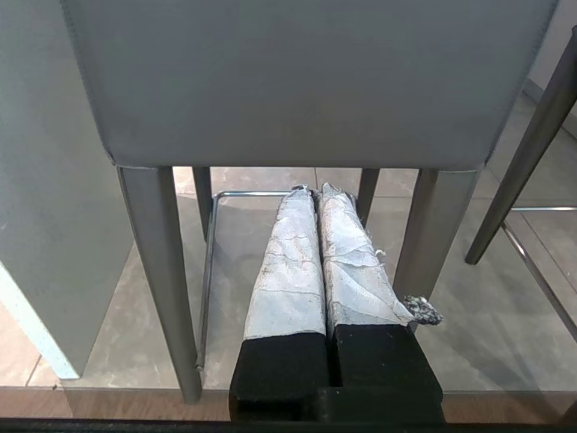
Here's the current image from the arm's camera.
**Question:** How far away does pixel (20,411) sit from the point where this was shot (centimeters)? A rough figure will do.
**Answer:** about 70 cm

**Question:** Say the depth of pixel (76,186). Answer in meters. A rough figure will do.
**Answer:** about 0.72 m

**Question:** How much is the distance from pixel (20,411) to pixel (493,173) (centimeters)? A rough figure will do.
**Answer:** about 142 cm

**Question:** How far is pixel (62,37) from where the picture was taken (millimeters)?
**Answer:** about 664 mm

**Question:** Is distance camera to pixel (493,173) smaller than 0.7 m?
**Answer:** no

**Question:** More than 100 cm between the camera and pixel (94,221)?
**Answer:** no

